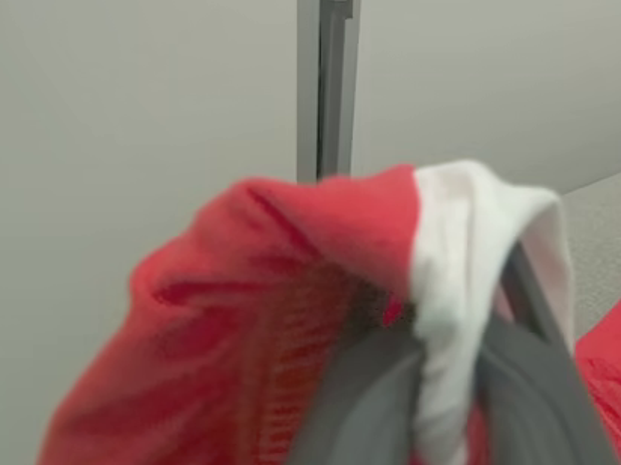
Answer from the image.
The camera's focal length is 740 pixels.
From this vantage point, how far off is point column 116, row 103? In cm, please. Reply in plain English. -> Point column 116, row 103 appears at a camera distance of 64.5 centimetres.
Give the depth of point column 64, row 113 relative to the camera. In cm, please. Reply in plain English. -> Relative to the camera, point column 64, row 113 sits at a depth of 62.6 centimetres.
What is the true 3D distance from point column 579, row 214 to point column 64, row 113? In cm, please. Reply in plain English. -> Between point column 579, row 214 and point column 64, row 113, the distance is 43.9 centimetres.
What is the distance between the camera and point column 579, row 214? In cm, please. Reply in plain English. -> The distance from the camera to point column 579, row 214 comes out to 63.2 centimetres.
